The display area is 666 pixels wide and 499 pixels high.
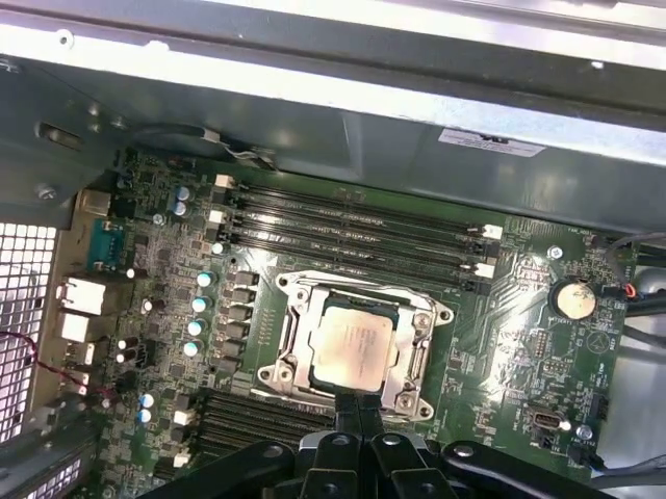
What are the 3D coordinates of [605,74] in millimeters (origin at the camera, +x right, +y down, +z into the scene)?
(56, -37, 83)

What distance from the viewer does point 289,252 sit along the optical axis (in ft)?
0.785

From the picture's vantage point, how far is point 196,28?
91 millimetres

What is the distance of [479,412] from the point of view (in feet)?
0.760

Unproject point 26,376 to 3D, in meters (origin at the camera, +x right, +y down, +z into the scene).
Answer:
(-0.159, 0.064, 0.213)

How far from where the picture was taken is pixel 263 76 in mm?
91

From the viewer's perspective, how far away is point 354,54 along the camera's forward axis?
0.088 meters

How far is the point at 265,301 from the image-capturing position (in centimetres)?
24.2

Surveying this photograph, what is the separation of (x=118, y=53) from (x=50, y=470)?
22.5 cm

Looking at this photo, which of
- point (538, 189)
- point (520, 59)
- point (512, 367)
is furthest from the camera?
point (512, 367)

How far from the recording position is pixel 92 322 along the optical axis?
0.744 ft

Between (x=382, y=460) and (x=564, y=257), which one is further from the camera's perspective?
(x=564, y=257)

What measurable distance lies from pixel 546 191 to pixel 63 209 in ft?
0.769

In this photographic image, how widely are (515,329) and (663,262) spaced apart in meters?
0.096

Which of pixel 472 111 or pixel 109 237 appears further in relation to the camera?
pixel 109 237

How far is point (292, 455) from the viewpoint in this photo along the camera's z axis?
10.9cm

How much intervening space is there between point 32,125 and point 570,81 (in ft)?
0.587
